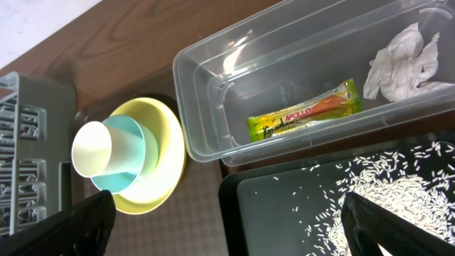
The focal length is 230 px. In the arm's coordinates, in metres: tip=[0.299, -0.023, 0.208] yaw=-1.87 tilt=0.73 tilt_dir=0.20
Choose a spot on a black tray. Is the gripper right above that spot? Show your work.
Black tray: at (266, 232)
Spot straight below the gripper: (292, 185)
Gap right in the image: about -0.035 m
Gap up in the image: about -0.058 m
Image right, in the arm's axes = (cos(yaw), sin(yaw)) = (cos(-1.87), sin(-1.87)) = (-0.295, -0.956)
Image up, in the arm's axes = (-sin(yaw), cos(yaw)) = (0.956, -0.295)
Move = gap right * image right + gap up * image up = -0.035 * (-0.295, -0.956) + (-0.058) * (0.956, -0.295) = (-0.045, 0.051) m
Goal = tip + move = (0.299, -0.023) + (-0.045, 0.051) = (0.254, 0.028) m
Length of the move = sqrt((-0.045)^2 + 0.051^2) = 0.068 m
Lined up (within 0.02 m)? 0.068 >= 0.02, so no
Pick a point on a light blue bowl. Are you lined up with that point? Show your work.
Light blue bowl: at (116, 182)
Spot straight below the gripper: (292, 185)
Gap right in the image: about -0.260 m
Gap up in the image: about -0.001 m
Image right, in the arm's axes = (cos(yaw), sin(yaw)) = (cos(-1.87), sin(-1.87)) = (-0.295, -0.956)
Image up, in the arm's axes = (-sin(yaw), cos(yaw)) = (0.956, -0.295)
Move = gap right * image right + gap up * image up = -0.260 * (-0.295, -0.956) + (-0.001) * (0.956, -0.295) = (0.076, 0.249) m
Goal = tip + move = (0.299, -0.023) + (0.076, 0.249) = (0.375, 0.226) m
Length of the move = sqrt(0.076^2 + 0.249^2) = 0.260 m
Lined up (within 0.02 m)? 0.260 >= 0.02, so no
